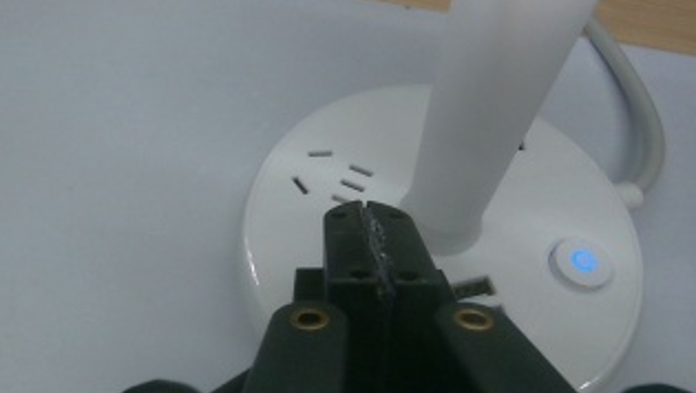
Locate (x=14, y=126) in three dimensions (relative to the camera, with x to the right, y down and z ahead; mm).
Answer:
(-142, -30, 196)

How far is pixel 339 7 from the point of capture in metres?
0.253

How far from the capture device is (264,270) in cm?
13.3

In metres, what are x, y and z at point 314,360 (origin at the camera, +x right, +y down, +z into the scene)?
(-0.004, 0.021, 0.061)

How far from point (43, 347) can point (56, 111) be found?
0.107 m

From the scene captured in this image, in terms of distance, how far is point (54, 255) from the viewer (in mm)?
163

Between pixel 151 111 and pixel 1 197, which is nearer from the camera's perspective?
pixel 1 197

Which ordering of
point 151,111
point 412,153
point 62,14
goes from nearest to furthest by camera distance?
1. point 412,153
2. point 151,111
3. point 62,14

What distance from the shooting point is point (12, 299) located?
153 mm

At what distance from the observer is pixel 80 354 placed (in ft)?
0.474

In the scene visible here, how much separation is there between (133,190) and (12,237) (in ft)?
0.150

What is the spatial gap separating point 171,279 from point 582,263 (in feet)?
0.423

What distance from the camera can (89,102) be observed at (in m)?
0.206

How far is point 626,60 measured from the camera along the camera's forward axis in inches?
9.14

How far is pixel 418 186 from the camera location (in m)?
0.115

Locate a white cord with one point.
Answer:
(652, 133)

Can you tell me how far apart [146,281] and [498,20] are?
0.135 meters

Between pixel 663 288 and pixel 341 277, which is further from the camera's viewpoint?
pixel 663 288
